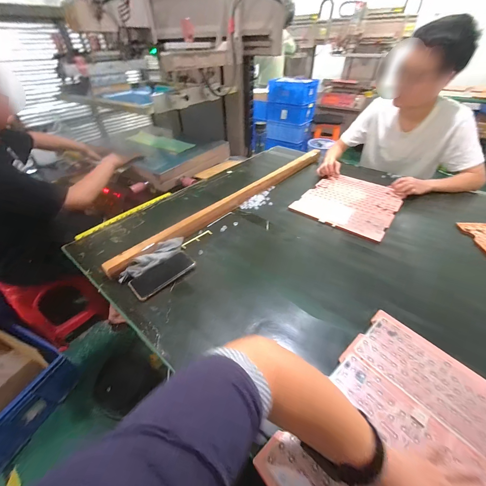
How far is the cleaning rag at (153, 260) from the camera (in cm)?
65.3
